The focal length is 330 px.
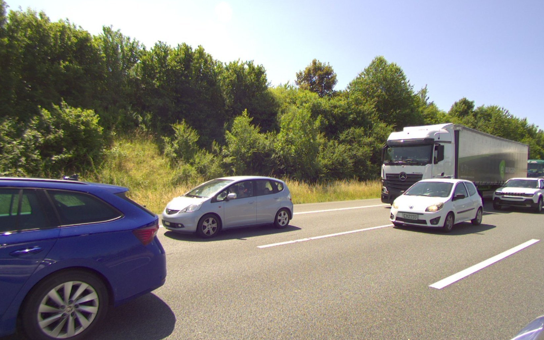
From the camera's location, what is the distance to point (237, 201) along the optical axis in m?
8.53

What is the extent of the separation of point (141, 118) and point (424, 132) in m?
17.1

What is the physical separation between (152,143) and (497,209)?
19731 millimetres

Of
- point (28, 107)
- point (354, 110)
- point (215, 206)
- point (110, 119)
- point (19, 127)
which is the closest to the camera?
point (215, 206)

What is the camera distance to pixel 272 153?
81.6 ft

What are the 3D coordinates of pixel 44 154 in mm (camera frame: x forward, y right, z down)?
(16867, -12019, -774)

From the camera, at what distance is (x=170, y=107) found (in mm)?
24313

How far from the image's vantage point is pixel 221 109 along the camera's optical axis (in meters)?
26.8

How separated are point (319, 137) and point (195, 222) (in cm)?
2192

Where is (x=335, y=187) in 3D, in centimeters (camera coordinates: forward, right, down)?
(2210, 420, 111)

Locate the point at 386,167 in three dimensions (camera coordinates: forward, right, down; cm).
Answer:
(1633, 554, -12)

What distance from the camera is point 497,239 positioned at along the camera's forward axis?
8.37 m

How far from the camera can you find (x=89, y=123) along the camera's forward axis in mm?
16579

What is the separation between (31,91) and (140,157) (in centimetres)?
715

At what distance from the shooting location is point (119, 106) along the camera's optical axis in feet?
74.7

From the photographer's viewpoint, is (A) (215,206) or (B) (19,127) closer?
(A) (215,206)

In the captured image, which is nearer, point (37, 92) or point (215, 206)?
point (215, 206)

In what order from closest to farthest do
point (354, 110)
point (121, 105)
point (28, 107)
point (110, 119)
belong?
point (28, 107) → point (110, 119) → point (121, 105) → point (354, 110)

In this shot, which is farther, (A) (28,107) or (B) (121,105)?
(B) (121,105)

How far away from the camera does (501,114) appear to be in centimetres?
6794

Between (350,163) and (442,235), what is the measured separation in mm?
19805

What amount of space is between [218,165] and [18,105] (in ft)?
39.5

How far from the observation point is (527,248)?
728 cm
